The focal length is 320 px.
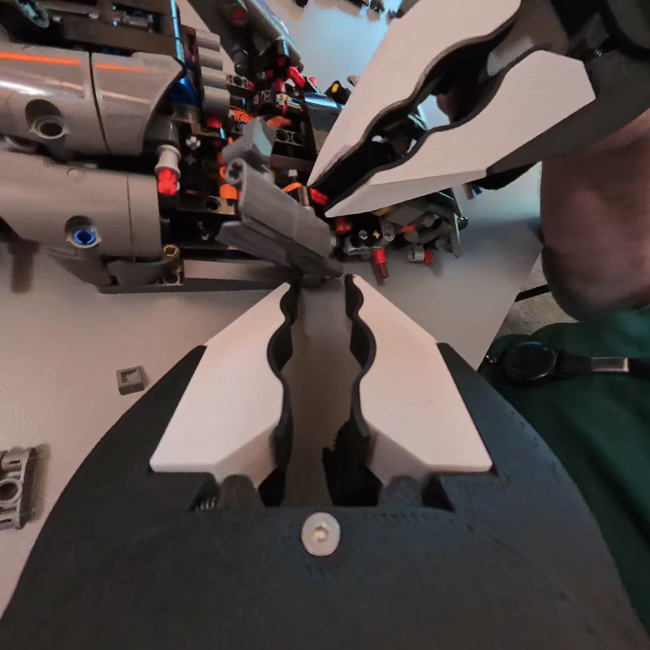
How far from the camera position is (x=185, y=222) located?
123 mm

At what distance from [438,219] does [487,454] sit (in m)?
0.140

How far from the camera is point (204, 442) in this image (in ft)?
0.222

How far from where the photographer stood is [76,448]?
11.1 centimetres

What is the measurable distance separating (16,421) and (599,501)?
242 millimetres

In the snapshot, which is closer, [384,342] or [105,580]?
[105,580]

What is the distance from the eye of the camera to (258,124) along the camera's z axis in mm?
97

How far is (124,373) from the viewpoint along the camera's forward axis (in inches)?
4.78

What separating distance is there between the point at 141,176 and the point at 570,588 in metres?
0.135

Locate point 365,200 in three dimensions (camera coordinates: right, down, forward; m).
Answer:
(0.016, -0.052, 0.129)

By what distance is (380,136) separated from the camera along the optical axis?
16.8 centimetres

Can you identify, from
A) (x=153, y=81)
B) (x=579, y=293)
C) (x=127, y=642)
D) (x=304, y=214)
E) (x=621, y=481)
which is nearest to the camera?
(x=127, y=642)

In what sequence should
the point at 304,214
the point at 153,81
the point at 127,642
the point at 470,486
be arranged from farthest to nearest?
the point at 304,214
the point at 153,81
the point at 470,486
the point at 127,642

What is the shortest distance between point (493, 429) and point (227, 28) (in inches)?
6.87

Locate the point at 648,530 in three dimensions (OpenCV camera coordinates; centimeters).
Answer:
(13.6, 8.6, 13.8)

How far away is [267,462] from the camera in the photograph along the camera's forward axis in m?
0.073

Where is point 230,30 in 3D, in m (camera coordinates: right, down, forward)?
(-0.040, -0.123, 0.127)

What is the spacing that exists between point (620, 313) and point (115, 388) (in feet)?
1.060

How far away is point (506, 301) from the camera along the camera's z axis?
0.798ft

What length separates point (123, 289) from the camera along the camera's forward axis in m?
0.125

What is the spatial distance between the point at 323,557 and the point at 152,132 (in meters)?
0.116

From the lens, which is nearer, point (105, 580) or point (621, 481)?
point (105, 580)

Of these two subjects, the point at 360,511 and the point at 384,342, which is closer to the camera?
the point at 360,511
